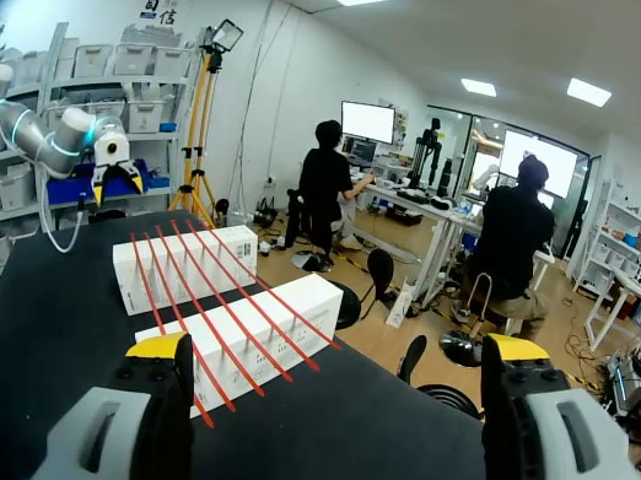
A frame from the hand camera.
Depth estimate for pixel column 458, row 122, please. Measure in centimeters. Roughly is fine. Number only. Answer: 479
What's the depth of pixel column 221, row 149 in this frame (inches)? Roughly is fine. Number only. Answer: 95
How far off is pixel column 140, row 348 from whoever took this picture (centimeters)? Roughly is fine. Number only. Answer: 7
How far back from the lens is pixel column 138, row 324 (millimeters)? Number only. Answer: 342
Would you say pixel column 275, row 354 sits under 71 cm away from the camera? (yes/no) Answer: Yes.
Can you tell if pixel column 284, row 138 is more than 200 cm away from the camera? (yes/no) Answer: Yes.
